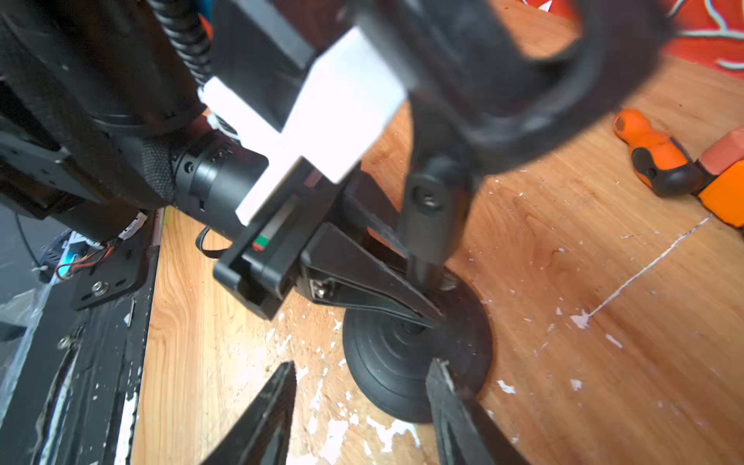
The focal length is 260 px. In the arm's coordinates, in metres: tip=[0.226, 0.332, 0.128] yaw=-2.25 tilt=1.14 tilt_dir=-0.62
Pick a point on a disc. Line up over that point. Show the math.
Disc: pixel (391, 349)
Going straight down, the gripper lands at: (386, 411)
Error right in the image: about 0.005 m
Error up in the image: about 0.035 m
Image right, in the arm's axes = (cos(yaw), sin(yaw)) = (cos(-2.25), sin(-2.25)) = (-0.628, -0.778)
Image up, in the arm's axes = (-sin(yaw), cos(yaw)) = (0.778, -0.628)
Move = error right * image right + error up * image up = 0.005 * (-0.628, -0.778) + 0.035 * (0.778, -0.628) = (0.024, -0.026) m
New position = tip + move = (0.226, 0.332) + (0.024, -0.026) = (0.250, 0.306) m
Distance to move = sqrt(0.024^2 + (-0.026)^2) = 0.035 m
Already lined up (within 0.02 m)? 0.035 >= 0.02, so no
